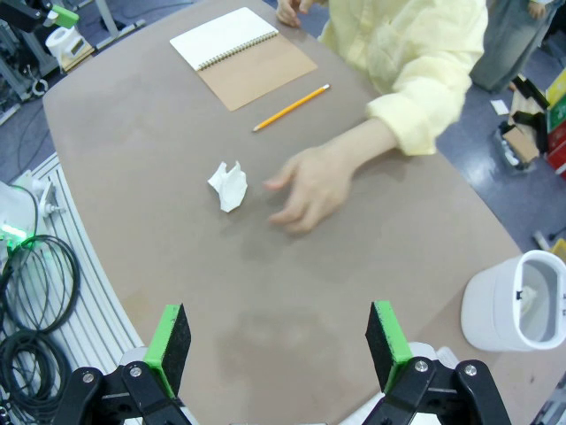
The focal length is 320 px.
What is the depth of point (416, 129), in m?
0.453
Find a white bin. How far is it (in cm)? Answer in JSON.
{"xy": [527, 282], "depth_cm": 39.4}
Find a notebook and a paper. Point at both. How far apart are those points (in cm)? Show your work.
Notebook: pixel (240, 55), depth ≈ 60.9 cm
Paper: pixel (231, 185), depth ≈ 49.5 cm
Offset in the image plane ≈ 29.1 cm
Depth offset = 60.9 - 49.5 = 11.4 cm
Straight-line distance = √(offset in the image plane² + depth offset²) = √(29.1² + 11.4²) = 31.3 cm
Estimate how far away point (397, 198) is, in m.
0.505
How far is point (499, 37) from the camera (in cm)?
141.1
